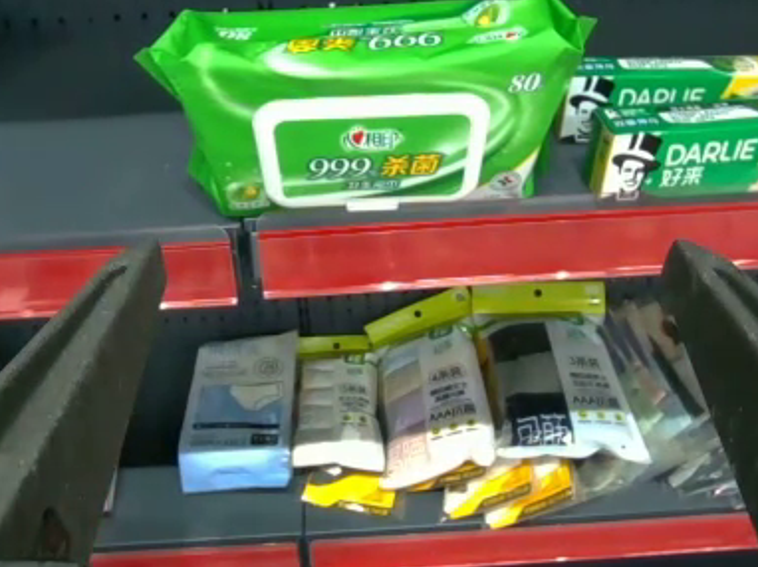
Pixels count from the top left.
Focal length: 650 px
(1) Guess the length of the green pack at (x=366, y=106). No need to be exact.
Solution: 18cm
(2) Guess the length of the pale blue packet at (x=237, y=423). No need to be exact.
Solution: 18cm
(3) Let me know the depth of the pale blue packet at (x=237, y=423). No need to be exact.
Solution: 72cm
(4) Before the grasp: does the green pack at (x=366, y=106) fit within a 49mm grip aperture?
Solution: no
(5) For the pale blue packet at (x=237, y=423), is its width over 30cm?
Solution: no
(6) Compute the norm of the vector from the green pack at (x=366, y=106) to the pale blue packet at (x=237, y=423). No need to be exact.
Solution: 49cm
